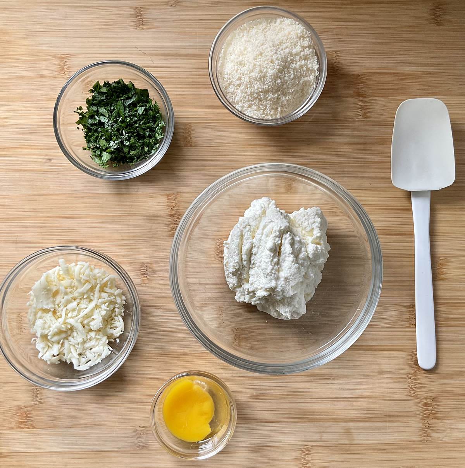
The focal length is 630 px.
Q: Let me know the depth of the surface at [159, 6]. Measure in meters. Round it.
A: 0.49 m.
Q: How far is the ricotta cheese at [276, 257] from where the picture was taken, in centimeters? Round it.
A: 44 cm.
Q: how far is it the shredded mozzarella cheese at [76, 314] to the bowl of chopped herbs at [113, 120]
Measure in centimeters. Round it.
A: 15 cm.
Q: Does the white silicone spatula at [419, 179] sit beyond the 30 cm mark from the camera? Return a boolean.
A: True
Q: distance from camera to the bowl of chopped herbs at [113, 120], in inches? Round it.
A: 19 in.
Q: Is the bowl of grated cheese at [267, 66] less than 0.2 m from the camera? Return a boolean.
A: False
